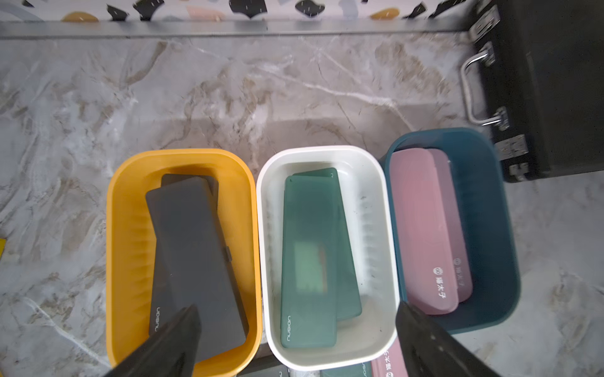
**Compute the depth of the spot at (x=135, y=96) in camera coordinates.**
12.0 inches

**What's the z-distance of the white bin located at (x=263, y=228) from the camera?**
9.8 inches

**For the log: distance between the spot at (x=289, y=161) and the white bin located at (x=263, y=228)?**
3.3 inches

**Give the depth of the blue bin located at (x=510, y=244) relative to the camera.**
10.6 inches

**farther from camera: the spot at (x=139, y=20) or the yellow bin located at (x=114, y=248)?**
the spot at (x=139, y=20)

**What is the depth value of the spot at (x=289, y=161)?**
10.4 inches

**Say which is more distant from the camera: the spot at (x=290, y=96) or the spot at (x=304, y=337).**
the spot at (x=290, y=96)

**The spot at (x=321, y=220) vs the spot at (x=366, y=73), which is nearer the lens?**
the spot at (x=321, y=220)

